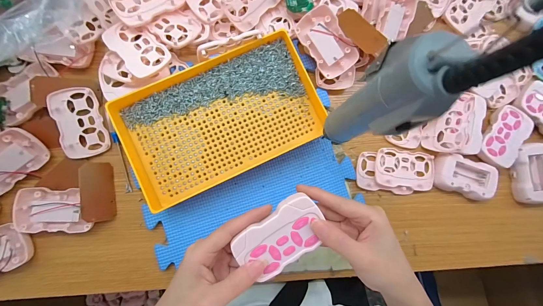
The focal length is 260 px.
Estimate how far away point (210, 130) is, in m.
0.328
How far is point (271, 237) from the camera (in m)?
0.233
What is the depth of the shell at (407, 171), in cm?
37.6
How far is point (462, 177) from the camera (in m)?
0.367
